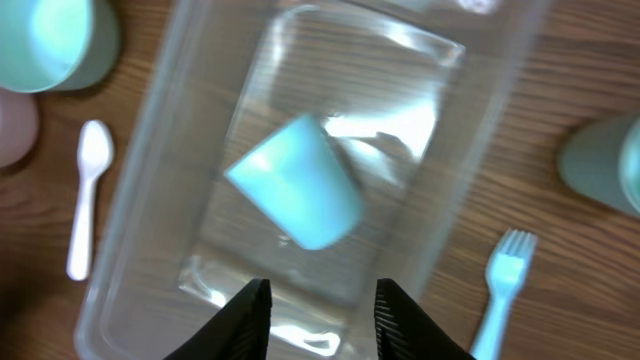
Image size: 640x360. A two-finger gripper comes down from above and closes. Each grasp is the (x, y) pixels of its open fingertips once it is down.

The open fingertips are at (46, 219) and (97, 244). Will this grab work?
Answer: No

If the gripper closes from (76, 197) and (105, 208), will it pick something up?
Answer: Yes

